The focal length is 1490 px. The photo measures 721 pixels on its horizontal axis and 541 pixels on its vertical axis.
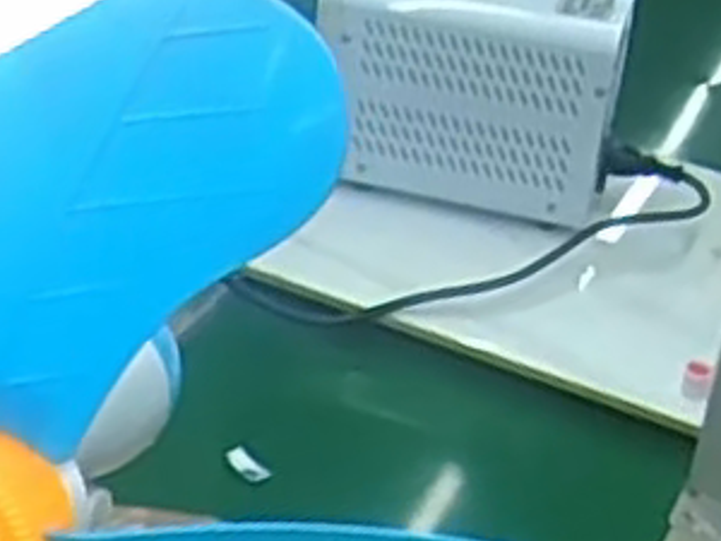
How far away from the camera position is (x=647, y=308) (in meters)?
0.977

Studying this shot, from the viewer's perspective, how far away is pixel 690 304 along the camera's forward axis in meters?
0.959

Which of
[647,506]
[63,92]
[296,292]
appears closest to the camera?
[63,92]

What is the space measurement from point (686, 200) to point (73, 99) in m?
0.678

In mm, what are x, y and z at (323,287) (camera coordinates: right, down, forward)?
(-23, 10, 902)

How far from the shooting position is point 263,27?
1.085 feet

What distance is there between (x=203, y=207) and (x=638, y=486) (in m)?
0.525

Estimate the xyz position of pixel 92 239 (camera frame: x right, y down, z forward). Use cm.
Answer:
(-6.3, -0.7, 35.0)

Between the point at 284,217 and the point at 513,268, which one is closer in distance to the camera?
the point at 284,217

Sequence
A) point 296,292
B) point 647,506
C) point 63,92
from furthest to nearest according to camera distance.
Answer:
point 296,292, point 647,506, point 63,92

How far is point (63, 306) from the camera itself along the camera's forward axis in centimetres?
35.6

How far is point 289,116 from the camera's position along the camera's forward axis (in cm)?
33.7

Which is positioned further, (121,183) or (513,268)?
(513,268)

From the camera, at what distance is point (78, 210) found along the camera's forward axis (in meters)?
0.348

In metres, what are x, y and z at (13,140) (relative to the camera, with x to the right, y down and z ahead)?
(-0.079, -0.030, 0.339)

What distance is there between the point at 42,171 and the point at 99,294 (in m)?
0.033

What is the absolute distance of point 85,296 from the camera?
355 millimetres

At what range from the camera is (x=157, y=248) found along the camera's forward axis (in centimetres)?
35.2

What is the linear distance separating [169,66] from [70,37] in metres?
0.023

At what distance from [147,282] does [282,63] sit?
0.208 feet

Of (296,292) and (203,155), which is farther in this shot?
(296,292)

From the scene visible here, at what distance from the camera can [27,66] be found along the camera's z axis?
0.334 metres

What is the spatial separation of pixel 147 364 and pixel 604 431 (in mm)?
424
